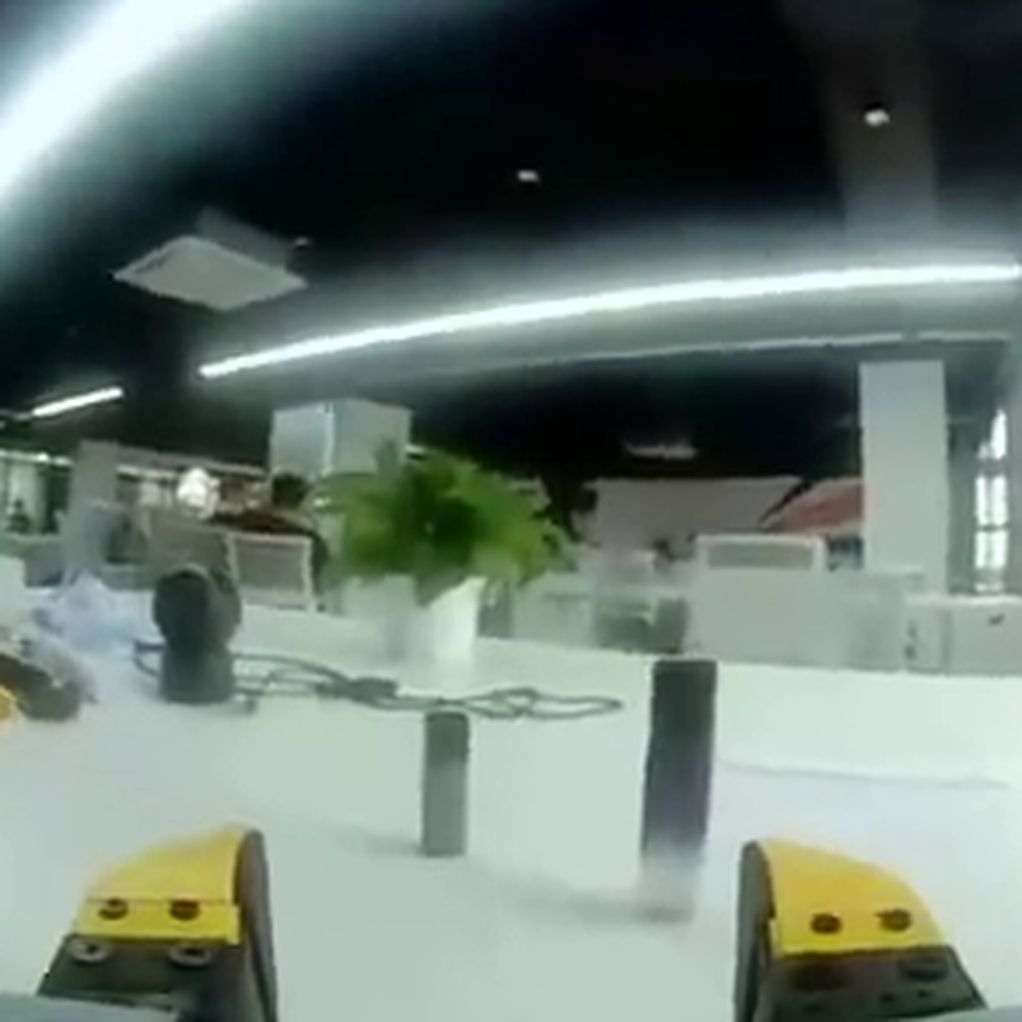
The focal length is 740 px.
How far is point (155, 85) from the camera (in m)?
2.39
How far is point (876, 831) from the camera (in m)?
0.40
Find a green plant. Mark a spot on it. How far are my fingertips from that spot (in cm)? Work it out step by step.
Where the fingertips would meet: pixel (593, 791), depth ≈ 12.8 cm
Green plant: pixel (432, 519), depth ≈ 102.4 cm
Ahead = object depth - fingertip depth = 102.4 - 12.8 = 89.6 cm
Right of the fingertips ≈ -15.0 cm
Down from the fingertips ≈ -1.2 cm
Total distance = √(ahead² + right² + down²) = √(89.6² + (-15.0)² + (-1.2)²) = 90.9 cm
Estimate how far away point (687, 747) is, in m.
0.30
